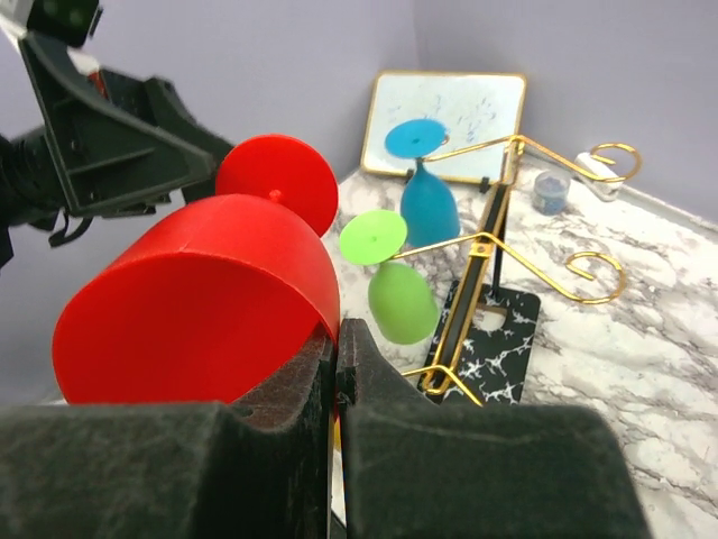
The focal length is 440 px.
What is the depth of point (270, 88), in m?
0.76
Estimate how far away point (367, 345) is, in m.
0.12
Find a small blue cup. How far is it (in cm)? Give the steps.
Position in the image: (550, 191)
Edges: (546, 215), (554, 171)
Size in the image = sqrt((554 - 546)**2 + (215 - 171)**2) = 45 px
Physical size ~ 8.1 cm
Depth = focal length * physical size / size in the image = 440 * 8.1 / 45 = 79.2 cm
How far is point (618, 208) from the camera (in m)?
0.77
